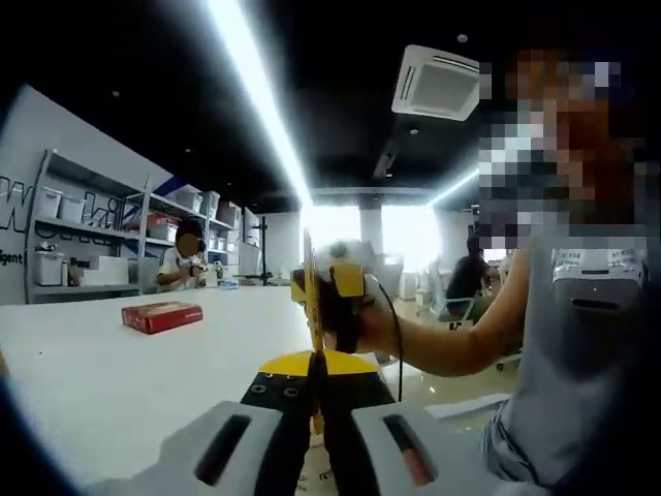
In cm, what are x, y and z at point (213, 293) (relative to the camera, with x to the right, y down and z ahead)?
(-79.3, 30.3, 139.7)

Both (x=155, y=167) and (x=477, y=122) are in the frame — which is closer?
(x=477, y=122)

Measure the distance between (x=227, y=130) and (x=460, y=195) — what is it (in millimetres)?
4998

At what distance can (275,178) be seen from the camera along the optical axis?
4203 millimetres

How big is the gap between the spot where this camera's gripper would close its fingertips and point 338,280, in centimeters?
5.7

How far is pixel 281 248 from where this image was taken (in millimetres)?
4941

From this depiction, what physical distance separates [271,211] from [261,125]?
2700 millimetres

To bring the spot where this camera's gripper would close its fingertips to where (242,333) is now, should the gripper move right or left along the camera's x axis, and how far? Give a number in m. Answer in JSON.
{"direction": "left", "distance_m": 0.220}

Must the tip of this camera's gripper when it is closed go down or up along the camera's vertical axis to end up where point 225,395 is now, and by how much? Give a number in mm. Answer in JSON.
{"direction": "down", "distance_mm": 145}

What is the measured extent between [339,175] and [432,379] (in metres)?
3.753

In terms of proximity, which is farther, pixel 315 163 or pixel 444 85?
pixel 315 163

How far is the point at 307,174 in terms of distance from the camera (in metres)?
4.077

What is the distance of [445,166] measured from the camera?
337.4cm

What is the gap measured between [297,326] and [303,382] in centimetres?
58.9

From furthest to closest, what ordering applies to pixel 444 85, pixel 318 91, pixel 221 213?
1. pixel 221 213
2. pixel 318 91
3. pixel 444 85

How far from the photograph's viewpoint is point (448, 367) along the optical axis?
0.265 metres

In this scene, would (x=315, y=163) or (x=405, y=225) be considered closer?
(x=315, y=163)

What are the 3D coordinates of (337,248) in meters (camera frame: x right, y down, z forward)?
(0.016, -0.004, 0.281)

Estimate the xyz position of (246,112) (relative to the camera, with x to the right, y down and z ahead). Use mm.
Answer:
(-977, -1733, 2200)

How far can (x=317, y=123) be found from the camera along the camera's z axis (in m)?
2.567

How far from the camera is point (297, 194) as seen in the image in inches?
194.07

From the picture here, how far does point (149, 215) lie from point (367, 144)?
353.2cm

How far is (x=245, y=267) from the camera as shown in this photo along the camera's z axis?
223.6cm

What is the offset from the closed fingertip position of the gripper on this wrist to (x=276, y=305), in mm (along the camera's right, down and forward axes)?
(-234, 212, 903)

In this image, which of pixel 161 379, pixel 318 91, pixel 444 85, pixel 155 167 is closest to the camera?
pixel 161 379

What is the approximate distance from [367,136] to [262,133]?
1506mm

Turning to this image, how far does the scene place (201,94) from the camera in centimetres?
172.3
